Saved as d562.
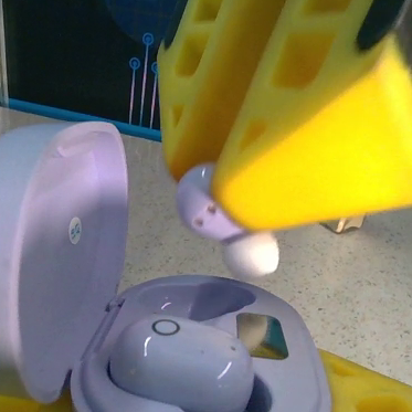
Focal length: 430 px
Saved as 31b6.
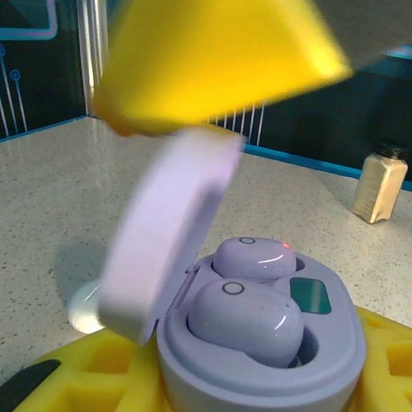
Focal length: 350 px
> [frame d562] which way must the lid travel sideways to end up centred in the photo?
right
